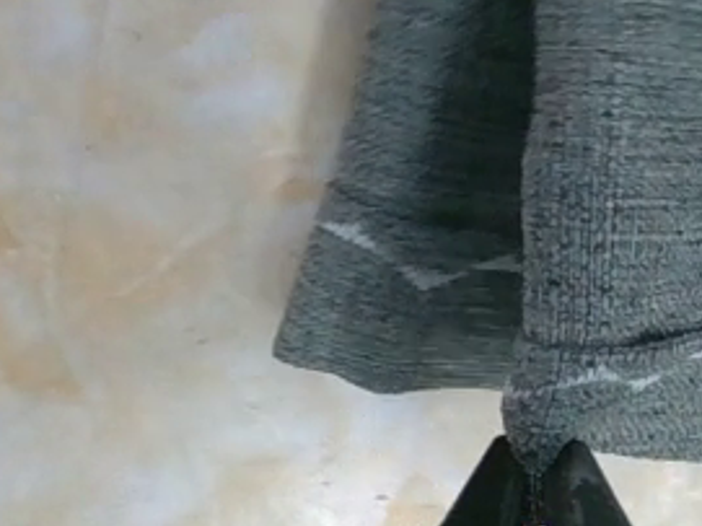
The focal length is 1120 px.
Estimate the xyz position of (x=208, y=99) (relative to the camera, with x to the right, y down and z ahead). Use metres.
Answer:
(-0.017, -0.021, 0.150)

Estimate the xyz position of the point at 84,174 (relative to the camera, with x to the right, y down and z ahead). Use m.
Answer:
(-0.033, -0.011, 0.151)

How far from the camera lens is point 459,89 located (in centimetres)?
14.9

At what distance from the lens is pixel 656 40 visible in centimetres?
14.5

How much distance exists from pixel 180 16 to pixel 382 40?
0.082ft

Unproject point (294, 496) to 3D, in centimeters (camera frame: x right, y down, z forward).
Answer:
(-0.8, 3.7, 17.8)

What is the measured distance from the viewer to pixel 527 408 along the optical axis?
15.9 cm

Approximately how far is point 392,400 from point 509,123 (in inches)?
1.88

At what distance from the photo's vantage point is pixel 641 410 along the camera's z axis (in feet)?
0.553

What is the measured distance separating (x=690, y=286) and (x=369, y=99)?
2.17 inches

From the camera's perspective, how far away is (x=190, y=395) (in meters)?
0.167

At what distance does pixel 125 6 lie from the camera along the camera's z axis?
14.3 cm

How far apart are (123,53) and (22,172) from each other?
2.0 centimetres

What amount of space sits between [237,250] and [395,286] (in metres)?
0.022

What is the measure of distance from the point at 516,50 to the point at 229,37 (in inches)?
1.45

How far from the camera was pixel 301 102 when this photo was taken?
0.497 feet

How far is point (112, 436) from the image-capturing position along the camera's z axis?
0.551 feet

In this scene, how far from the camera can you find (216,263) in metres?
0.159
